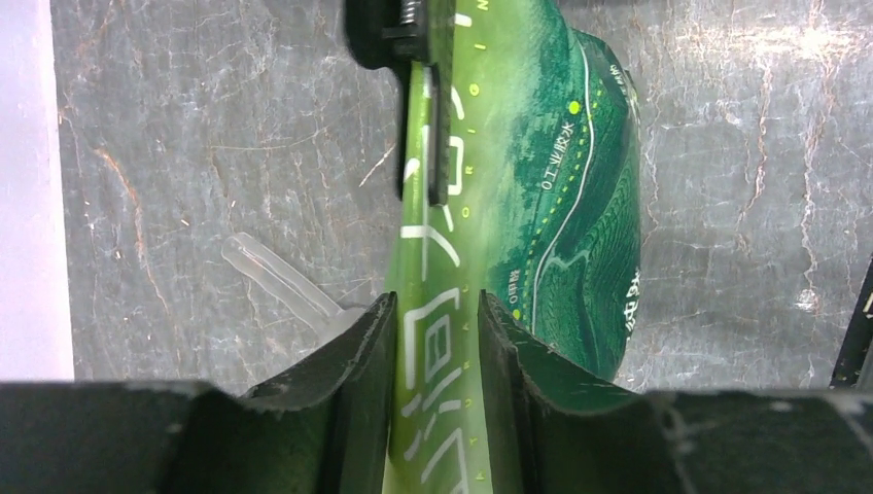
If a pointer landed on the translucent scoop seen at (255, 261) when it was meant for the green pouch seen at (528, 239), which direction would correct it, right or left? right
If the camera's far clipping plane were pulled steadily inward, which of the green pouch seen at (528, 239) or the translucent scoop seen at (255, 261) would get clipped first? the translucent scoop
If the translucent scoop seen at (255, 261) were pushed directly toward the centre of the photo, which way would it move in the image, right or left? right
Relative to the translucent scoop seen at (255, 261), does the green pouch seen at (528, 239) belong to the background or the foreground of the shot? the foreground
